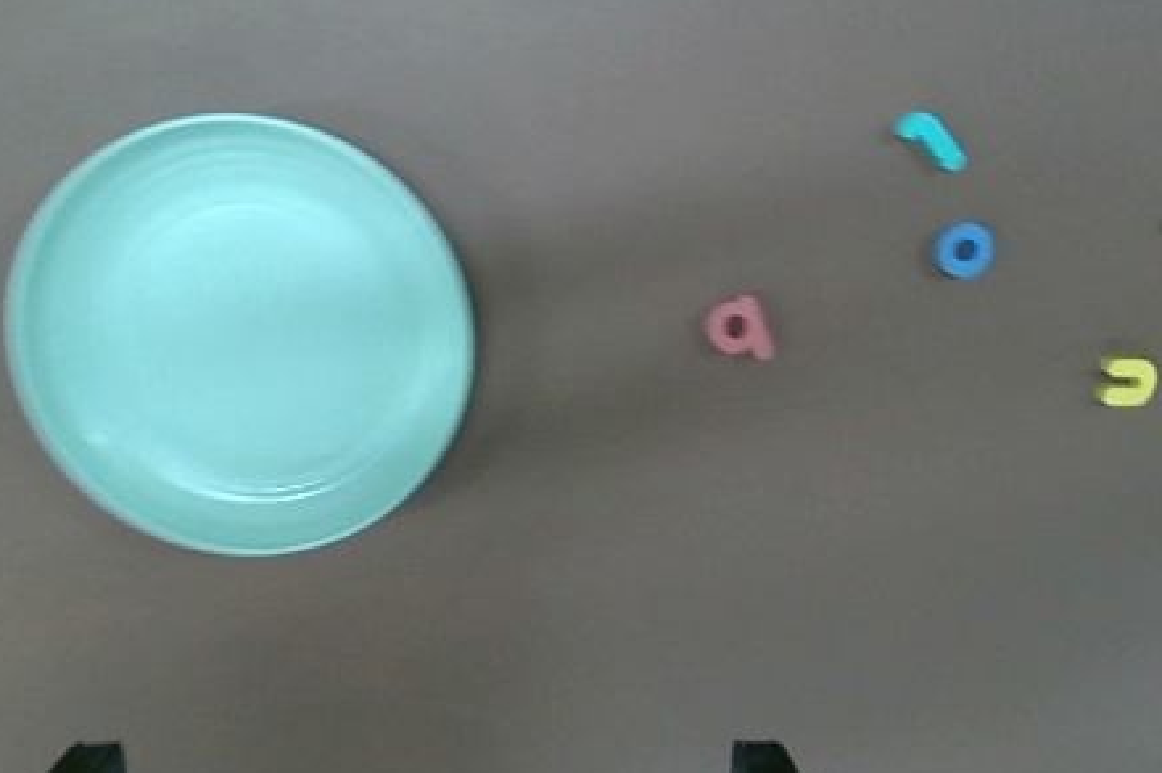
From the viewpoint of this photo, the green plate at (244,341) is 46.4 cm away.
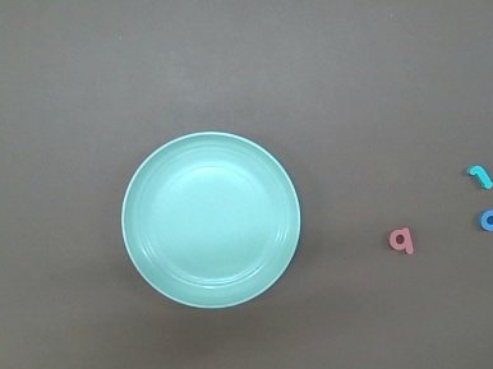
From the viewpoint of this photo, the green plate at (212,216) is 56.9 cm away.
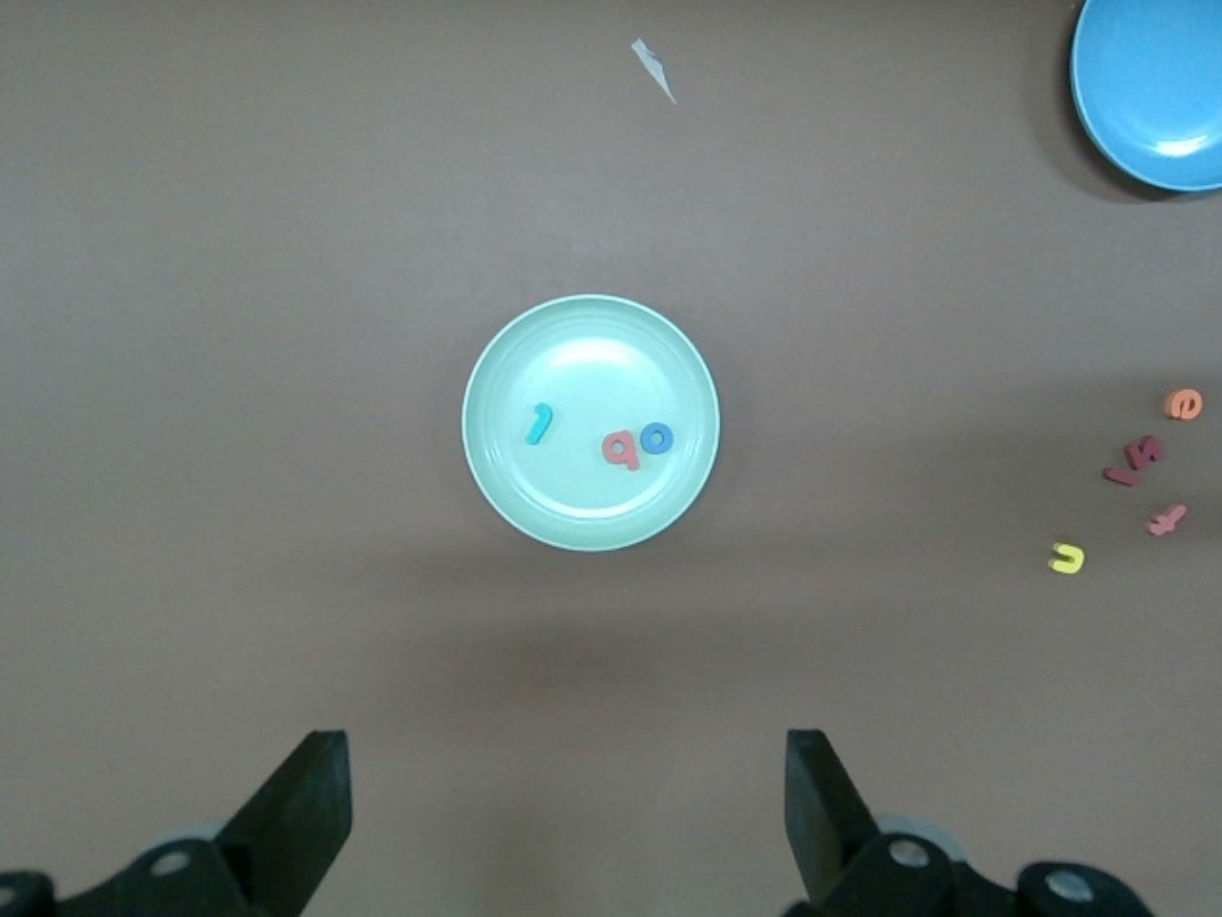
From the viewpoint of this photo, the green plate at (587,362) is 58.3 cm away.
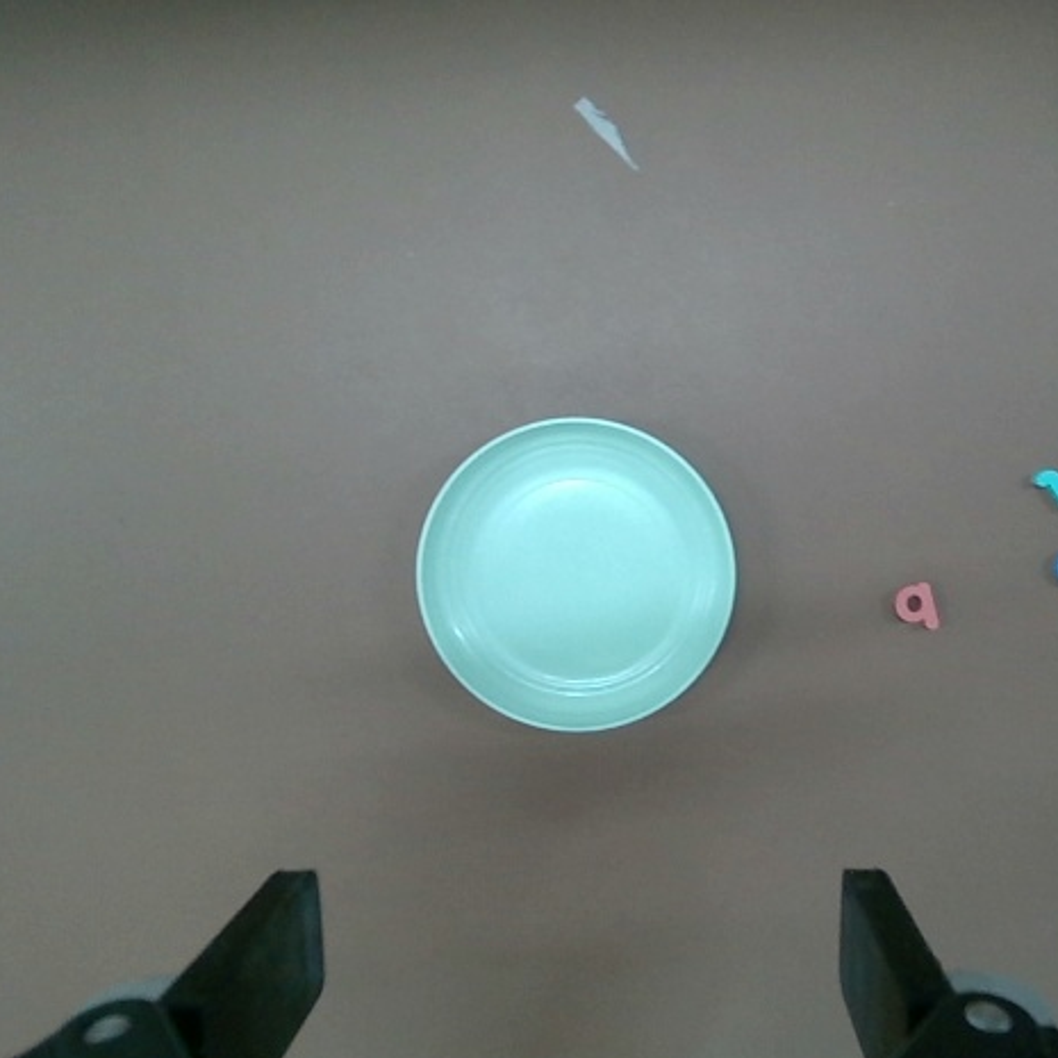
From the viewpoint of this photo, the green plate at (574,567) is 56.9 cm away.
